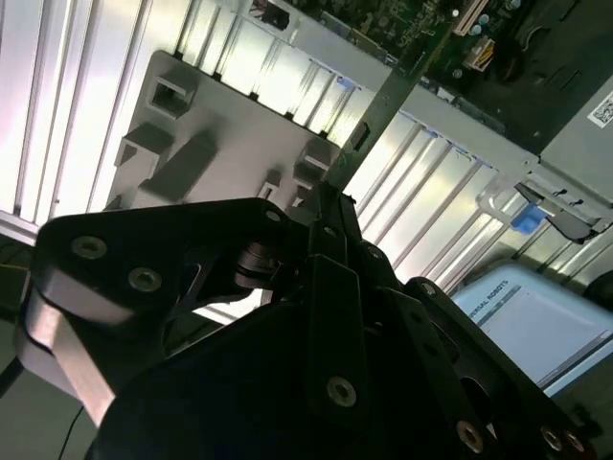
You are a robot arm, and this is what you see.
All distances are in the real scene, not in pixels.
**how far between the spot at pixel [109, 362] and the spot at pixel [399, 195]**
387 mm

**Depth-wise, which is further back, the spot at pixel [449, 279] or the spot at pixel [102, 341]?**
the spot at pixel [449, 279]

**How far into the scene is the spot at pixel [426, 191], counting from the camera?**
418 mm

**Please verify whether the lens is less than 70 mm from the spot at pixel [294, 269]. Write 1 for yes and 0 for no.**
0

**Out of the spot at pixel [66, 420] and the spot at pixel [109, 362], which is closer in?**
the spot at pixel [109, 362]

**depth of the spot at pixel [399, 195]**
423 mm

